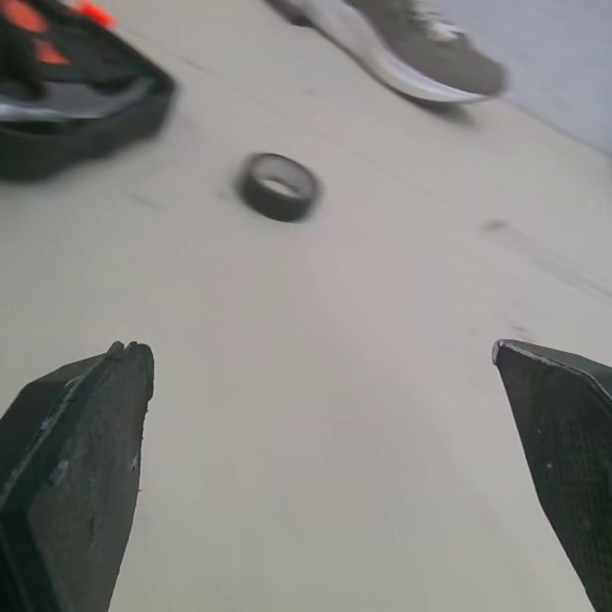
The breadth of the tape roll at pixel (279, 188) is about 4.5 centimetres.
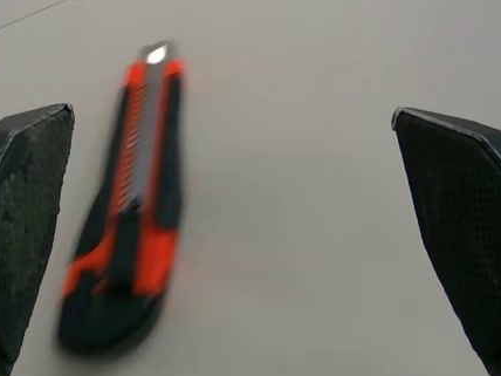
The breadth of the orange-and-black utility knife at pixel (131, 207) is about 3.5 centimetres.
